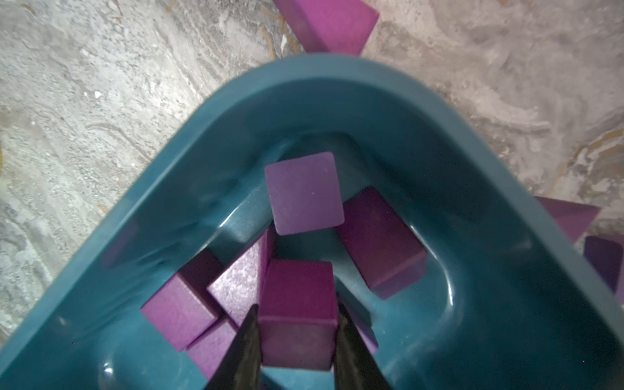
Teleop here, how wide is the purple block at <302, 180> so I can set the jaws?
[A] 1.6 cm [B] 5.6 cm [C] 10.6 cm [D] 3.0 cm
D
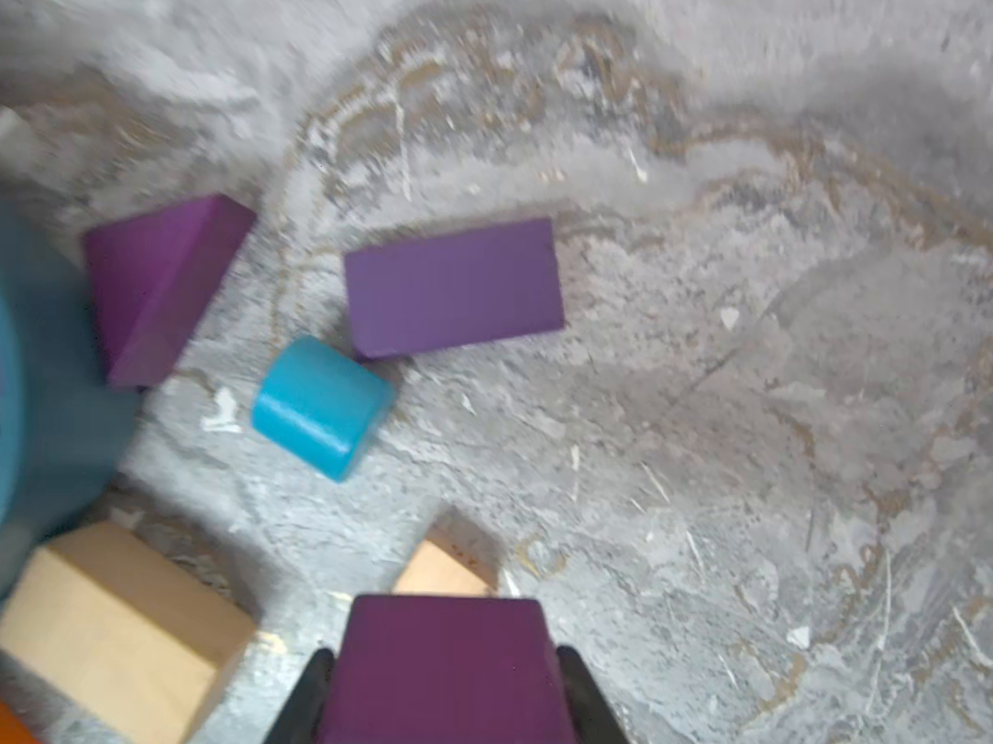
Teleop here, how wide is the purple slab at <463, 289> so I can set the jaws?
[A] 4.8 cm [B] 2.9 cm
B
